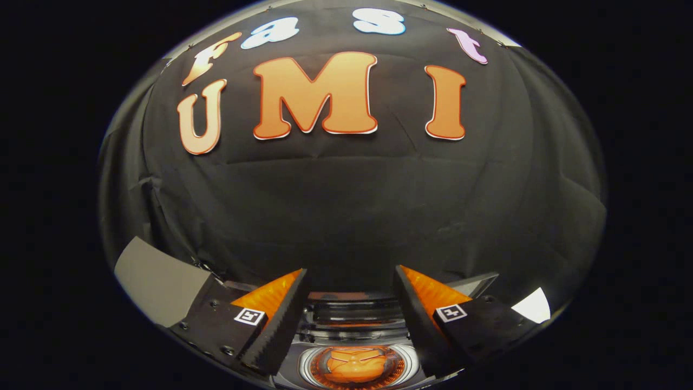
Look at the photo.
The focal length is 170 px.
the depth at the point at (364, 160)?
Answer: Somewhere near 49.3cm.
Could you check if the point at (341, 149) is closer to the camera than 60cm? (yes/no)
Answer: Yes.
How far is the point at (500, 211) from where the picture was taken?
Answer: I'd estimate 62.8cm.
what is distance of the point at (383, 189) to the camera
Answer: Depth: 53.9cm.
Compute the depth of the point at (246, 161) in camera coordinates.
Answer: 46.2cm or so.
